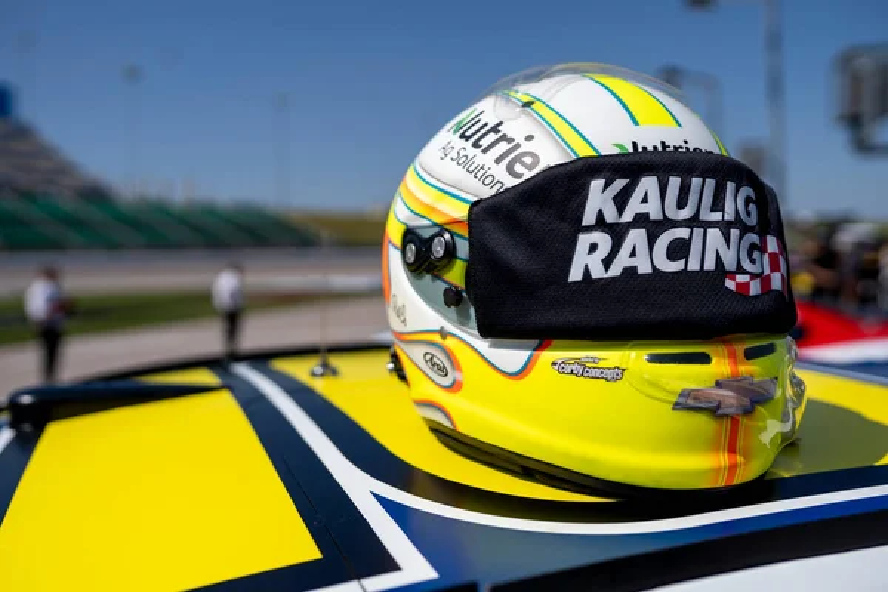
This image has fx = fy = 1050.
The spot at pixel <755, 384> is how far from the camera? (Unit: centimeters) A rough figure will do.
Maybe 68 cm.

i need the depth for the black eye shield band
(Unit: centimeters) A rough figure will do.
The black eye shield band sits about 68 cm away.

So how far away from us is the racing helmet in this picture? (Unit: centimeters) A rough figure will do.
About 68 cm.

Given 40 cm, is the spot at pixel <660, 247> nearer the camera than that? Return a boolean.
false

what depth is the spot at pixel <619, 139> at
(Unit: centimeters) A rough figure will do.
It's roughly 72 cm from the lens.

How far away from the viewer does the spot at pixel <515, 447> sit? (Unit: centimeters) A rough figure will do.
Roughly 71 cm.

